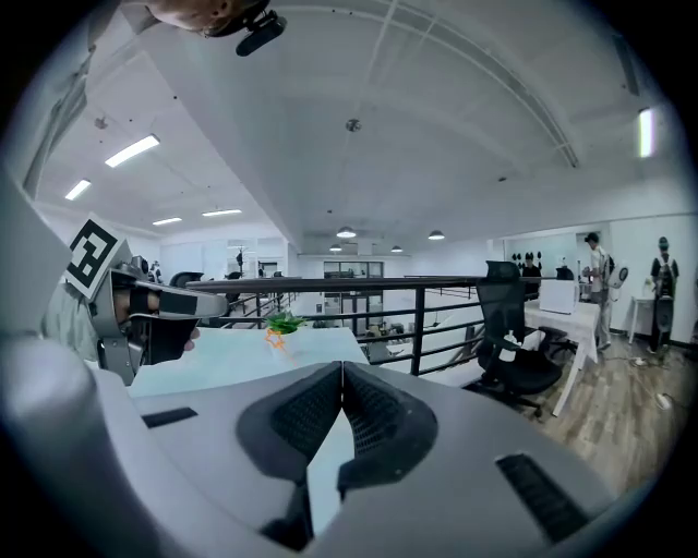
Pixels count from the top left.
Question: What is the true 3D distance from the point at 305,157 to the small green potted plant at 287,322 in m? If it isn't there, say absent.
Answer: I'd say 3.31 meters.

